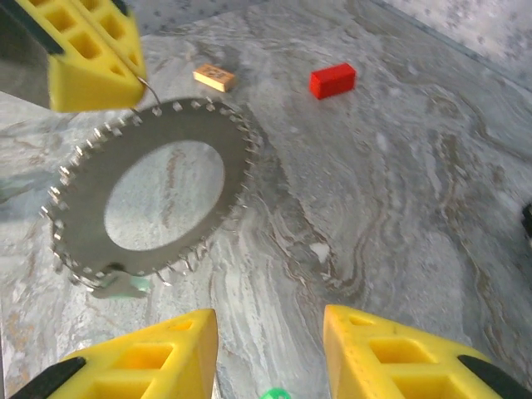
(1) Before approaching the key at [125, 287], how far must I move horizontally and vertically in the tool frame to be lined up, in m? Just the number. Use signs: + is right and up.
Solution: [-0.095, -0.072]
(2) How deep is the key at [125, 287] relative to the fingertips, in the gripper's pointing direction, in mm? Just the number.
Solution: 101
